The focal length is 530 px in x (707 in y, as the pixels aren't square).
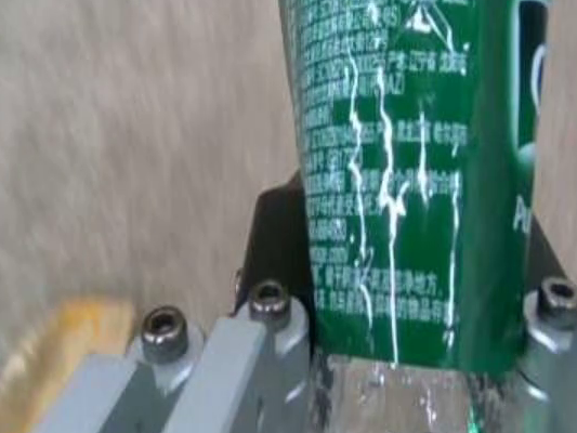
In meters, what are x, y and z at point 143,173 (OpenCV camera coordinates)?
(-0.108, -0.024, 0.407)

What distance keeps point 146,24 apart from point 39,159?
118mm

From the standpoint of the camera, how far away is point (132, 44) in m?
0.445

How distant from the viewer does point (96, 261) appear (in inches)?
15.30

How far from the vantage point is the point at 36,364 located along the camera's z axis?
316mm

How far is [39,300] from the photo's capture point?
1.254ft

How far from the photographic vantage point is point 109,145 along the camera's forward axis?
417 millimetres

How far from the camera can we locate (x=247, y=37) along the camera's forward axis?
440 millimetres

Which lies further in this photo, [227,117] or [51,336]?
[227,117]

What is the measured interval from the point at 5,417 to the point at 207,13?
270 millimetres

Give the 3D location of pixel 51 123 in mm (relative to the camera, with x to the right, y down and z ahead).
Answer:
(-184, -55, 427)

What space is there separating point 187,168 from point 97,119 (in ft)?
0.267

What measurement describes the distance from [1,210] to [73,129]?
2.64 inches

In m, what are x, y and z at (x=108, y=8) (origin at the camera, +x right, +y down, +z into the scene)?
(-0.152, -0.134, 0.459)

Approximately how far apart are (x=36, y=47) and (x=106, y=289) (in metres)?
0.180

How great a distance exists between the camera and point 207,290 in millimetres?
376

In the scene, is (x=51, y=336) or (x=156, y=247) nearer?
(x=51, y=336)

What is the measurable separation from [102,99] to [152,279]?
126 millimetres

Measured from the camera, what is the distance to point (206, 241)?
1.270 feet

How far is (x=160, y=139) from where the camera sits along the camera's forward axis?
0.415m

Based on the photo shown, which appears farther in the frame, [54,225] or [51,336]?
[54,225]
